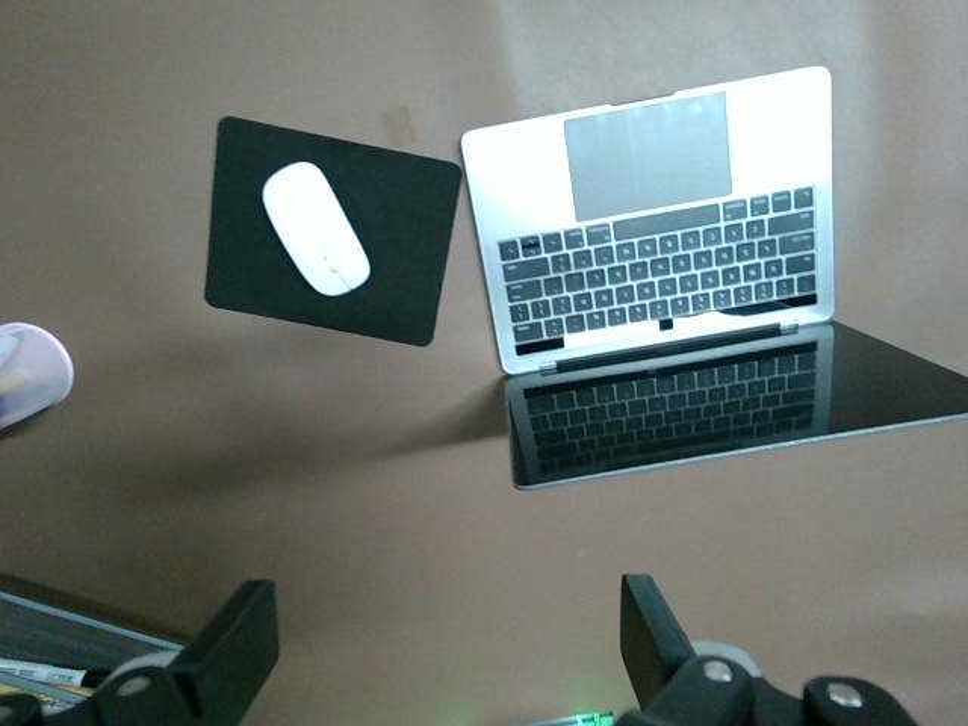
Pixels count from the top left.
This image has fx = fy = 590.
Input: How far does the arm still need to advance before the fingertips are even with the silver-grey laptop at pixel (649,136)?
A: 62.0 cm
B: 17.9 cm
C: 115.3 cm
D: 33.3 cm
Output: D
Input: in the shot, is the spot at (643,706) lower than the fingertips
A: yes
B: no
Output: A
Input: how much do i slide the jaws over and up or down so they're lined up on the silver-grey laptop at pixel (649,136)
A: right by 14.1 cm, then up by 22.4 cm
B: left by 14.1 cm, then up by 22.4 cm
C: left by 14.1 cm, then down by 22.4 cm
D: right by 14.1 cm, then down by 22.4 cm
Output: A
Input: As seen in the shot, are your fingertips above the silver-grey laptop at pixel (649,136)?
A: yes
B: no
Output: B
